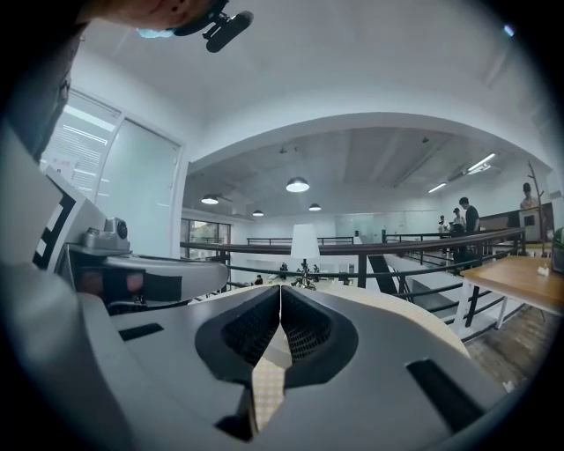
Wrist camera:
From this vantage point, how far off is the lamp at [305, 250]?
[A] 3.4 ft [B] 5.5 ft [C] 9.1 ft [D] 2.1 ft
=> [D]
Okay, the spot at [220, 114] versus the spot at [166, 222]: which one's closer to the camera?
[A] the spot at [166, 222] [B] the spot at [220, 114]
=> [A]
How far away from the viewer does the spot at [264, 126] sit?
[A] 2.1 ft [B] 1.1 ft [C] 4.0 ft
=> [C]
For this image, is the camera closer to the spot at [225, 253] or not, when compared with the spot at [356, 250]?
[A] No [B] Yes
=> [A]
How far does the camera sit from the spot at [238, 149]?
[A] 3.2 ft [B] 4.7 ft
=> [B]
